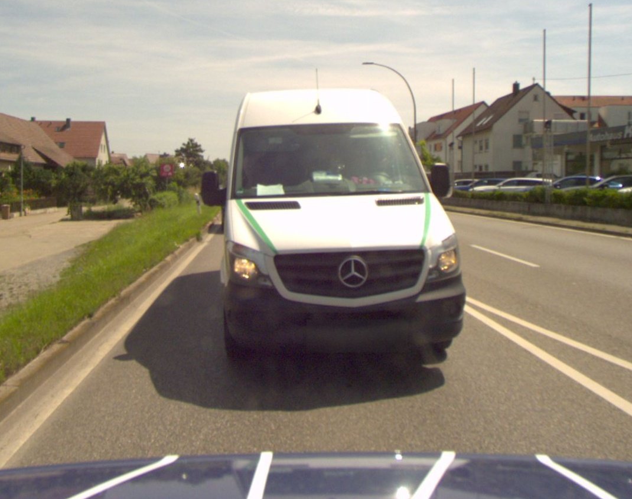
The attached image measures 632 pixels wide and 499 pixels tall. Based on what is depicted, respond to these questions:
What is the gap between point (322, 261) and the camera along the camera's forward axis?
3873mm

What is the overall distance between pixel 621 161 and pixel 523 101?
19826 millimetres

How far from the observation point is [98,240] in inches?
778

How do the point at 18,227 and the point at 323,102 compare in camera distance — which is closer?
the point at 323,102

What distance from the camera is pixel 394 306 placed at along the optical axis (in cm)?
399

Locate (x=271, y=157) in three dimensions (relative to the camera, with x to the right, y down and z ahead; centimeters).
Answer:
(-46, -90, 513)

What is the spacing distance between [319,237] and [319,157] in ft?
6.48

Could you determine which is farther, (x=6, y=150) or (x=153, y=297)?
(x=6, y=150)

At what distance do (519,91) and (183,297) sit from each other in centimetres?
6122

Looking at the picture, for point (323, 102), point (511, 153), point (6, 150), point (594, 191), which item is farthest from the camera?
point (511, 153)

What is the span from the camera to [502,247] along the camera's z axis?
42.7ft

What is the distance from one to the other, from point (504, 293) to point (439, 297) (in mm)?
4253

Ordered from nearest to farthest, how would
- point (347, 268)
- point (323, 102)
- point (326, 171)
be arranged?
point (347, 268)
point (323, 102)
point (326, 171)

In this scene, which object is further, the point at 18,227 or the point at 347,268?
the point at 18,227

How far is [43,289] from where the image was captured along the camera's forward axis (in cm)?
1048

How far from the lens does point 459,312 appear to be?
4151 mm

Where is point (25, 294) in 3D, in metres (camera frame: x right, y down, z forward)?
(-5.56, 0.86, 9.91)

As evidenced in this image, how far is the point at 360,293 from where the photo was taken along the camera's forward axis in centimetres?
398

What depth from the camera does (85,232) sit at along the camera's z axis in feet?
74.1

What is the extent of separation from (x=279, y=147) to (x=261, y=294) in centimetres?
180

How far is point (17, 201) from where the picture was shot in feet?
113

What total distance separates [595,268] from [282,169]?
6.63 meters

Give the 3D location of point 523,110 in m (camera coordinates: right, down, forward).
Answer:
(21.84, -15.01, 58.42)
